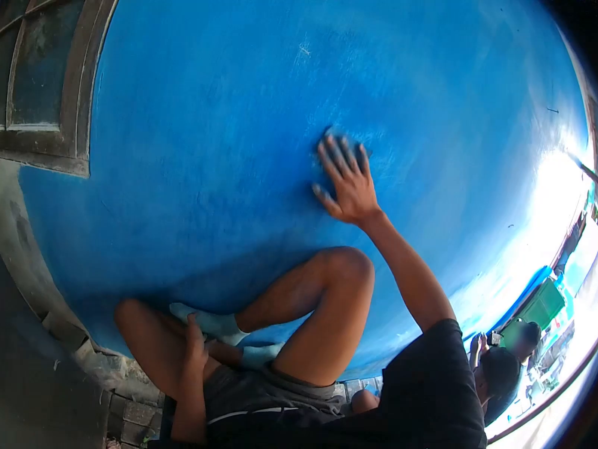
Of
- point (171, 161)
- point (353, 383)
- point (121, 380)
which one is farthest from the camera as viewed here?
point (353, 383)

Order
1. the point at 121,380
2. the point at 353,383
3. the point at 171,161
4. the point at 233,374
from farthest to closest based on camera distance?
the point at 353,383
the point at 121,380
the point at 233,374
the point at 171,161

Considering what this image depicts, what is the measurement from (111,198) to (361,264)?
54.0 cm

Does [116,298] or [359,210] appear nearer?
[359,210]

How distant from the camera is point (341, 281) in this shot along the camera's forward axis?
1.441 feet

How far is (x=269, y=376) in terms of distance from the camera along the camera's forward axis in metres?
0.439

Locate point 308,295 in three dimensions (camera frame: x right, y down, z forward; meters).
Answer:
(0.021, 0.148, 0.468)

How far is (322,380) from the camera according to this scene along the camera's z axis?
43.2cm

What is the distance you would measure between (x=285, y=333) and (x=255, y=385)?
25.2 centimetres

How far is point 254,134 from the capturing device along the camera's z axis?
1.189 feet

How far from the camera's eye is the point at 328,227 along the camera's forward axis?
484 mm

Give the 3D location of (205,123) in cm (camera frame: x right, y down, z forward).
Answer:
(-15.2, -17.1, 33.6)

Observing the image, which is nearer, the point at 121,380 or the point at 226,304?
the point at 226,304

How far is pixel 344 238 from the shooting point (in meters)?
0.503

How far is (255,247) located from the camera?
0.489 metres

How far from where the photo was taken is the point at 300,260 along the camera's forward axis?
0.523m

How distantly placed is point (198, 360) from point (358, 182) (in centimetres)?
48.5

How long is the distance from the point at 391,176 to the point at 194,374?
0.578 m

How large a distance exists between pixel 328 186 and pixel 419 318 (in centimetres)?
29.7

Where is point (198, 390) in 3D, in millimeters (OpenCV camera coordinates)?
(-196, 350, 353)

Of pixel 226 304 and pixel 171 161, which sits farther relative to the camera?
pixel 226 304

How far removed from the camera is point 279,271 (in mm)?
536

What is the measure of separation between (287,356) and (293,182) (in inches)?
14.94
